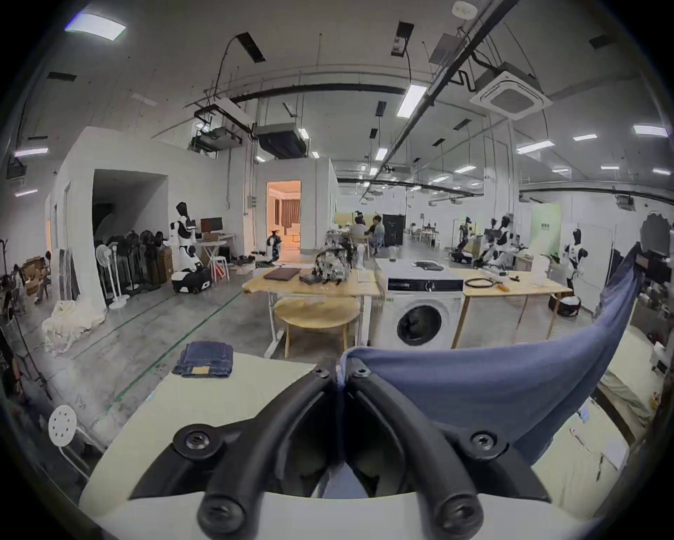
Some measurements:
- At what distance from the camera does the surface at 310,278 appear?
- The surface at 310,278 sits 144.6 centimetres from the camera.
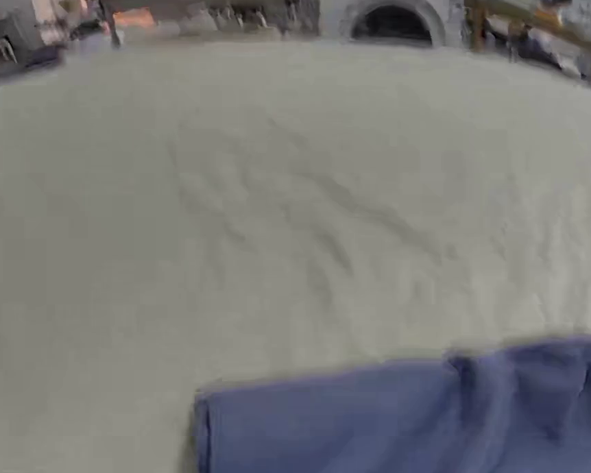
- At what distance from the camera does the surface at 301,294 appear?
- The surface at 301,294 sits 24.7 centimetres from the camera.
